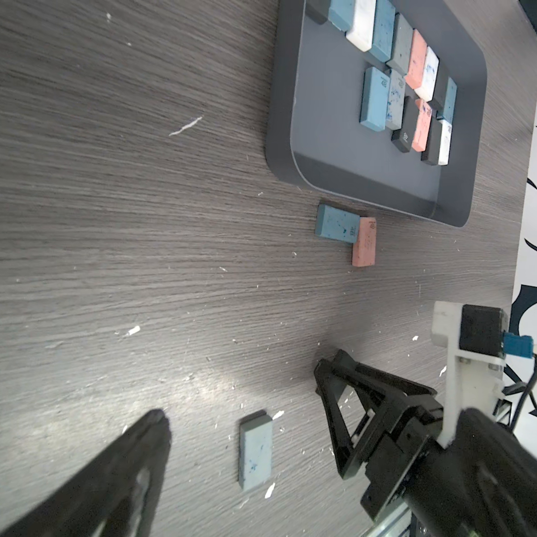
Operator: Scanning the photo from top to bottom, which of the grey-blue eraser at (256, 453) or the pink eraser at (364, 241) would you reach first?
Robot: The pink eraser
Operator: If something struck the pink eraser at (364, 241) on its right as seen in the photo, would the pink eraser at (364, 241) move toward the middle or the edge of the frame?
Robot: The middle
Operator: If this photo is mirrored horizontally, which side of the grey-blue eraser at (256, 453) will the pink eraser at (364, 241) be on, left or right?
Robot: Left
